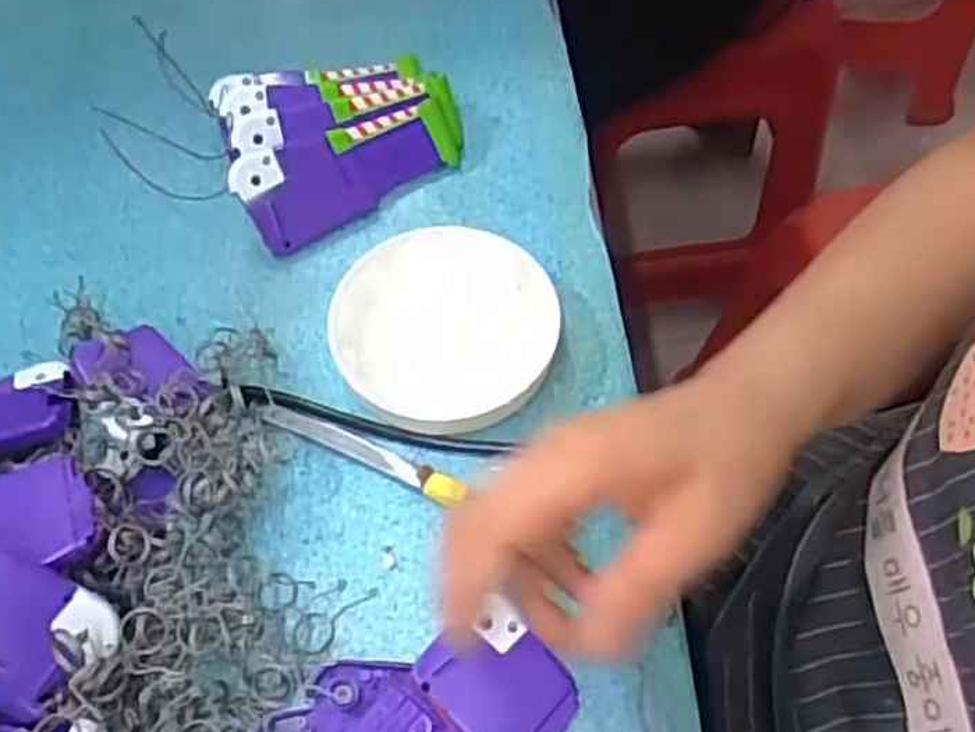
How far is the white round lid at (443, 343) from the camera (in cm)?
43.3
